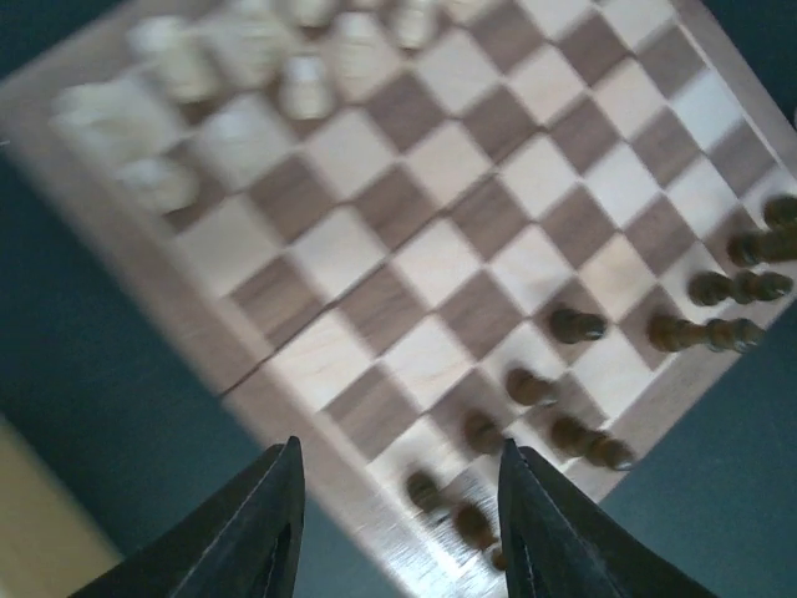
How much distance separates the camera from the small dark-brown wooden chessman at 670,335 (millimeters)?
213mm
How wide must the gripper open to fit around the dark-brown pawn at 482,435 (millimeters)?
15mm
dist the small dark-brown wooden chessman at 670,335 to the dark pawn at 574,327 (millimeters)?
50mm
